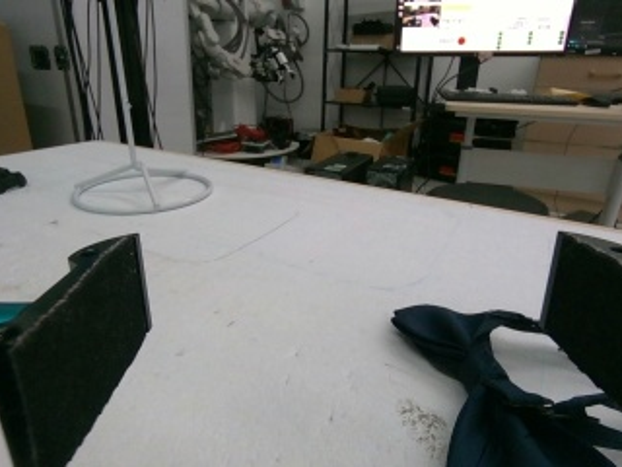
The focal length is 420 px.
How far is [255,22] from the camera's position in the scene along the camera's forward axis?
273.9cm

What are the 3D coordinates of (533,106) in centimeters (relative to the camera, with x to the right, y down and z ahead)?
(69.0, -39.5, 132.3)

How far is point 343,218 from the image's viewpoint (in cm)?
37.6

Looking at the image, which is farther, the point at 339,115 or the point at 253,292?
the point at 339,115

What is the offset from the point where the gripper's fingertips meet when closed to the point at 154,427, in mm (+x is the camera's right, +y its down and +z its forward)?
(-67, 68, 51)

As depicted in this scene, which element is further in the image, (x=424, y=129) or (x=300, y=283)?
(x=424, y=129)

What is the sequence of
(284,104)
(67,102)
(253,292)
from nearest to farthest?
(253,292) < (67,102) < (284,104)

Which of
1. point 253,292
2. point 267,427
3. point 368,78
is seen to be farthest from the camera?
point 368,78

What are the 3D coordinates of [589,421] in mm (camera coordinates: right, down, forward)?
(107, 72, 163)

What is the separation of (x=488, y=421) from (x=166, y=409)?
12.8 cm

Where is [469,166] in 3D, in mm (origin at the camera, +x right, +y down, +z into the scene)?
(653, -277, 1758)

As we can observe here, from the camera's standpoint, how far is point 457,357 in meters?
0.192

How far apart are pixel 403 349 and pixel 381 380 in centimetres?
2.6

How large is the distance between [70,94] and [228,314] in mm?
2008

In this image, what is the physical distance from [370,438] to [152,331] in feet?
0.405

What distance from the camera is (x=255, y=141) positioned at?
3.151 metres

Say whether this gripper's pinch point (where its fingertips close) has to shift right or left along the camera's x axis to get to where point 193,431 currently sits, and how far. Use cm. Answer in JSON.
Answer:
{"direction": "left", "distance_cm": 5.2}

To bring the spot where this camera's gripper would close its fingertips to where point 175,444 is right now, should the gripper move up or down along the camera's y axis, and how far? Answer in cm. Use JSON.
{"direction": "down", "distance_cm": 7.1}

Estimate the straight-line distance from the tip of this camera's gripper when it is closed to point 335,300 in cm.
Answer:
14.4

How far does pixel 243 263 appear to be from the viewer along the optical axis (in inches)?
11.53

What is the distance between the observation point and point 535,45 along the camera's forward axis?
4.938 ft

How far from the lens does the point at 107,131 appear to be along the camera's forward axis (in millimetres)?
1455

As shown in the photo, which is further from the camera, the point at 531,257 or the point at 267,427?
the point at 531,257

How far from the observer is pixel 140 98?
3.870ft

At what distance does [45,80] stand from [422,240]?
7.063 ft

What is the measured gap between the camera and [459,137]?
2574 millimetres

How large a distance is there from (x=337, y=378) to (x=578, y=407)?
0.311 ft
